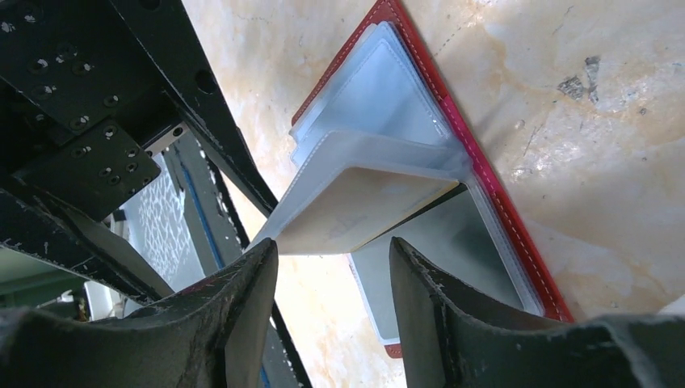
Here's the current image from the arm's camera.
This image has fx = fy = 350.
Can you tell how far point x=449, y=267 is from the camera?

15.0 centimetres

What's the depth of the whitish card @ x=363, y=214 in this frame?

15.0 centimetres

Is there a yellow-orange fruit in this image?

nope

